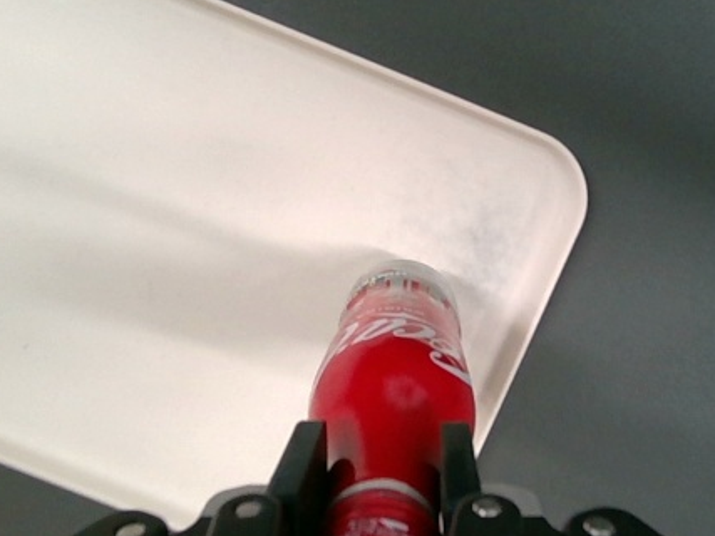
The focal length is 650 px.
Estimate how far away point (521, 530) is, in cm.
10.2
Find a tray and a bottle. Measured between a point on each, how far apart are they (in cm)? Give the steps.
Tray: pixel (136, 185), depth ≈ 32.5 cm
Bottle: pixel (394, 379), depth ≈ 16.9 cm
Difference in the image plane ≈ 14.9 cm
Depth difference = 32.5 - 16.9 = 15.6 cm
Straight-line distance = sqrt(difference in the image plane^2 + depth difference^2) = sqrt(14.9^2 + 15.6^2) = 21.6 cm
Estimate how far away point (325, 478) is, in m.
0.144
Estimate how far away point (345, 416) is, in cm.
15.9
